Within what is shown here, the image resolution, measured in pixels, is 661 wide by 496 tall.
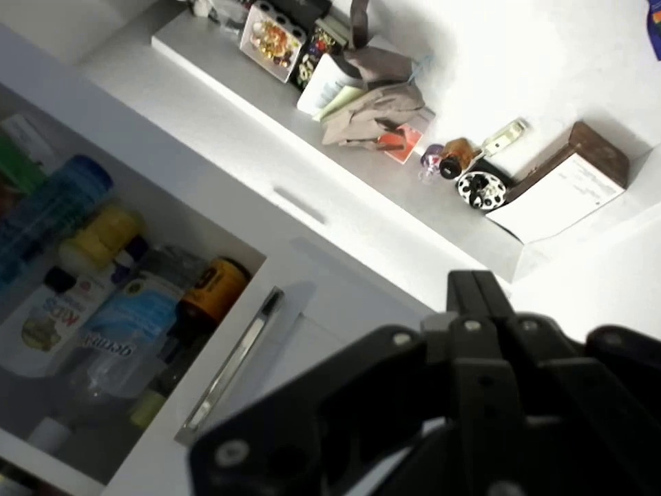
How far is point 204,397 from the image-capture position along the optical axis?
0.433m

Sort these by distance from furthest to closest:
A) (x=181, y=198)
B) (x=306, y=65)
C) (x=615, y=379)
1. (x=306, y=65)
2. (x=181, y=198)
3. (x=615, y=379)

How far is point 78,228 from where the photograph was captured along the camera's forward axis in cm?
54.8

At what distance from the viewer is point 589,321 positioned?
2.381 feet

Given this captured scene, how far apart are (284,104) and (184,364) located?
59.8 centimetres

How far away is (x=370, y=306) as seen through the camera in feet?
1.730

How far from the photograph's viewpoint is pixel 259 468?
0.084 metres

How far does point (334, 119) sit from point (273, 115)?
0.147 metres

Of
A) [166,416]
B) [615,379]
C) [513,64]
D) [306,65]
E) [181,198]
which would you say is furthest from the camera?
[306,65]

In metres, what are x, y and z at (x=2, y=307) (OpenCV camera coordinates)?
(-0.338, 0.062, 0.559)

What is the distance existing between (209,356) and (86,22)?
634mm

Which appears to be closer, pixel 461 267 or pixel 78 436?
pixel 78 436

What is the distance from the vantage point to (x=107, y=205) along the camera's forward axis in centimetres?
56.4

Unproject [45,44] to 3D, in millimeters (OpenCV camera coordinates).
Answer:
(-401, -288, 758)

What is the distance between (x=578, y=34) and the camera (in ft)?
2.373

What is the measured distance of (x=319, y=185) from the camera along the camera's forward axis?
3.201 ft

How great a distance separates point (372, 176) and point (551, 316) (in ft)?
1.397

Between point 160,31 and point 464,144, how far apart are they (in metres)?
0.602

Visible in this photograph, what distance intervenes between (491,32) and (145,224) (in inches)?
23.46

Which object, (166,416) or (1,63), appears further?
(1,63)

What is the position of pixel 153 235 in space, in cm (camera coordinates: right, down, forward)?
(-19.8, -1.4, 59.0)

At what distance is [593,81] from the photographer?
2.500 ft

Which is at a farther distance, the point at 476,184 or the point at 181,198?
the point at 476,184
